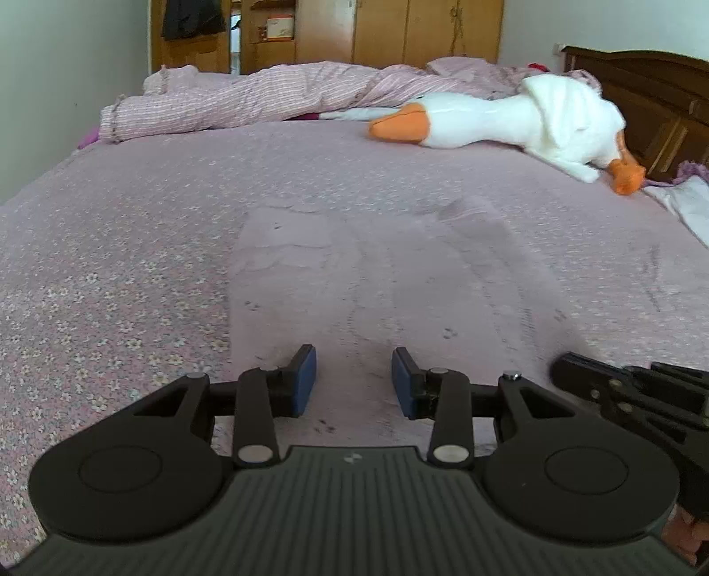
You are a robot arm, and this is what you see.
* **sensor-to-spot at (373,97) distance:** 32 inches
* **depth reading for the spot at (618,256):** 14 inches
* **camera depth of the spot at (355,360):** 6 inches
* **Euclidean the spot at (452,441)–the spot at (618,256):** 18 inches
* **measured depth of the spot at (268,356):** 6 inches
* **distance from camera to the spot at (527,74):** 38 inches
